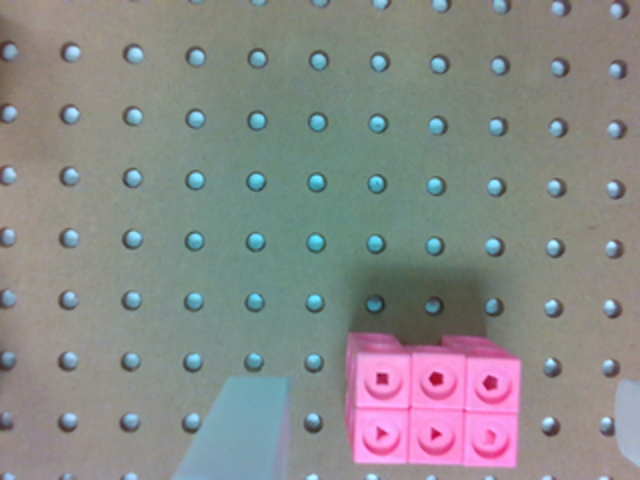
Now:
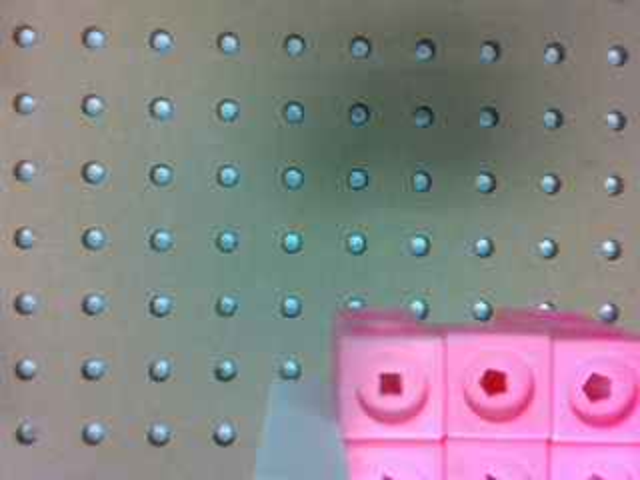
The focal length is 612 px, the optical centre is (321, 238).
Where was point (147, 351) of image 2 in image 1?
[181, 343]
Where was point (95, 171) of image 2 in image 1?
[134, 176]
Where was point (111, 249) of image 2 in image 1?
[148, 248]
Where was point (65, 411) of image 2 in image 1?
[104, 399]
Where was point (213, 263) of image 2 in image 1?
[243, 262]
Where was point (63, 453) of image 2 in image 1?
[102, 438]
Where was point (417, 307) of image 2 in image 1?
hidden
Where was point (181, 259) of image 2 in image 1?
[213, 258]
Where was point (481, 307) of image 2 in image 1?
hidden
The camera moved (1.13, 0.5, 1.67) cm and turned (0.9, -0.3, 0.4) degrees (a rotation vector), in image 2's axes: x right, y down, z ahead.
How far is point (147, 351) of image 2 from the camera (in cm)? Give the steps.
Same point in image 1: (181, 343)
Lens distortion: small
With the camera's turn undone = (181, 343) rotated by (-0.9, 0.3, -0.4) degrees = (185, 354)
Disparity in x = 185 - 147 = 38 px
Pixels from centre = 185 - 321 = -136 px
Depth = (focal length * move right - pixels from centre * move ahead) / disparity = (612 * 1.13 - (-136) * 1.67) / 38 = (691.56 - (-227.12)) / 38 = 918.68 / 38 = 24.2 cm
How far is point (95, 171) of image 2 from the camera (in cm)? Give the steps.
Same point in image 1: (134, 176)
Lens distortion: small
With the camera's turn undone = (134, 176) rotated by (-0.9, 0.3, -0.4) degrees = (137, 187)
Disparity in x = 137 - 95 = 42 px
Pixels from centre = 137 - 321 = -184 px
Depth = (focal length * move right - pixels from centre * move ahead) / disparity = (612 * 1.13 - (-184) * 1.67) / 42 = (691.56 - (-307.28)) / 42 = 998.84 / 42 = 23.8 cm
